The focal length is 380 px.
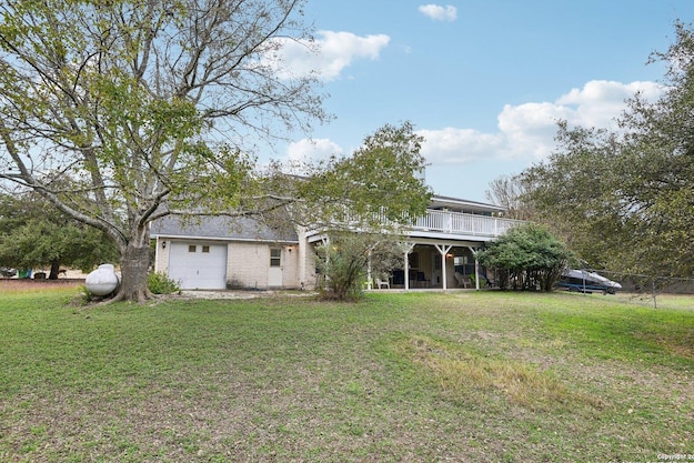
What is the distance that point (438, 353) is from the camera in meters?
6.19

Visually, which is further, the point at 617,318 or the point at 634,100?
the point at 617,318

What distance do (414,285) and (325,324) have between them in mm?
12003

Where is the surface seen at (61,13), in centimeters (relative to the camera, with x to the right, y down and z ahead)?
(-467, -356, 626)

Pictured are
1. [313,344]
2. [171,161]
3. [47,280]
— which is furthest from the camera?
[47,280]

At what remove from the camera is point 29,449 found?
3252 mm

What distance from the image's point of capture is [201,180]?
6317 millimetres

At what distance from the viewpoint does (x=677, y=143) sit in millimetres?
7097

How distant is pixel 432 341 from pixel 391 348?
875 mm

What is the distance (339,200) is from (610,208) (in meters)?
5.64

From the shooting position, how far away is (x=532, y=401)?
447 cm

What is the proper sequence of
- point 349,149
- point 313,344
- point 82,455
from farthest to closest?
point 349,149 > point 313,344 > point 82,455

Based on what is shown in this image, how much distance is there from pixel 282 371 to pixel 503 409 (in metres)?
2.85

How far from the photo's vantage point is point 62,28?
6.19 metres

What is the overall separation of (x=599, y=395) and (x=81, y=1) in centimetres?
898

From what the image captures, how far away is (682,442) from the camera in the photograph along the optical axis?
361cm

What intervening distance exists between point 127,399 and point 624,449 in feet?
16.6

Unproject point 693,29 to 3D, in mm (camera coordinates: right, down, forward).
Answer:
(6575, -3835, 7206)

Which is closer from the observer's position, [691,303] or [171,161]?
[171,161]

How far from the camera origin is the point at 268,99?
11249 millimetres

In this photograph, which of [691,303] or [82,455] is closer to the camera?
[82,455]

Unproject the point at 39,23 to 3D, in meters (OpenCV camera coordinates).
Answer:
(-4.63, -3.12, 5.76)

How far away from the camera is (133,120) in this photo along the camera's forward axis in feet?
18.6
